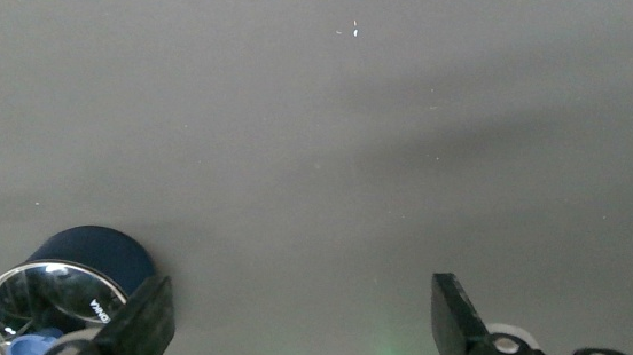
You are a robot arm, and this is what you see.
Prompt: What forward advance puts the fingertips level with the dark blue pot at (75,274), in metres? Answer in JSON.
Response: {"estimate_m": 0.315}

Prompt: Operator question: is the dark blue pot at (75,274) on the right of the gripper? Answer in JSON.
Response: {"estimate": false}

